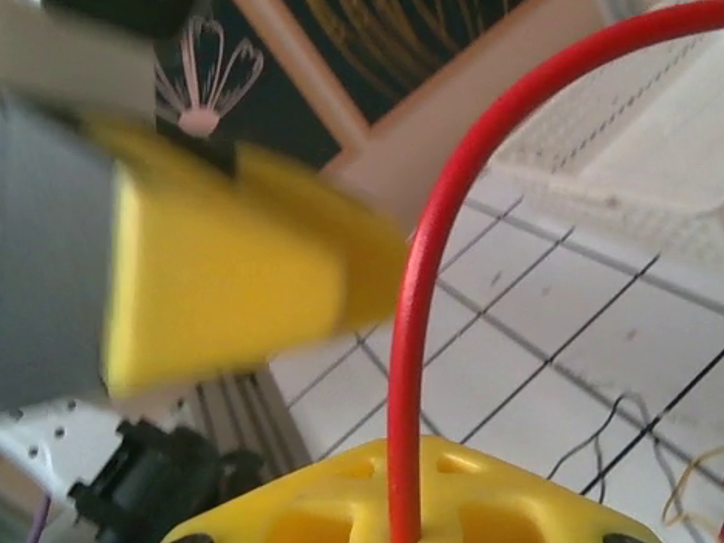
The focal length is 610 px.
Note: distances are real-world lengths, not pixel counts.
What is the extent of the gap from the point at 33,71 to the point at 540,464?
1.204 feet

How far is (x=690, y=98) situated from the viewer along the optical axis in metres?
0.592

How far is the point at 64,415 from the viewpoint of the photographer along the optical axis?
42.6cm

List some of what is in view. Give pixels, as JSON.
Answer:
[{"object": "red wire", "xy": [416, 254]}]

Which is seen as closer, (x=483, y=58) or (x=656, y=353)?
(x=656, y=353)

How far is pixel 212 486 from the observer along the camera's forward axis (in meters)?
0.442

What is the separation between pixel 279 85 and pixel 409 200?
0.225 metres

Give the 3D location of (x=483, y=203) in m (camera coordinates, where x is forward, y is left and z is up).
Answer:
(0.692, -0.139, 0.078)

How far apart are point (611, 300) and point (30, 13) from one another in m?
0.431

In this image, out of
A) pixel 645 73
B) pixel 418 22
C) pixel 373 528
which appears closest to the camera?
pixel 373 528

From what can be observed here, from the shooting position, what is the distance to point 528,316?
1.682 feet

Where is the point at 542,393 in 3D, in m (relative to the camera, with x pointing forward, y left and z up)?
(0.446, -0.132, -0.089)

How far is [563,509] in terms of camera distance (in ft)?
0.222

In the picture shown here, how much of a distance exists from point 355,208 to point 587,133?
524 mm

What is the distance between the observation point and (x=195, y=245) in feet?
0.324

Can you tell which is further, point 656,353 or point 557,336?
point 557,336

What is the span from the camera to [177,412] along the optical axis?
76.4 centimetres

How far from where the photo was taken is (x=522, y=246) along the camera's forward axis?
587 mm
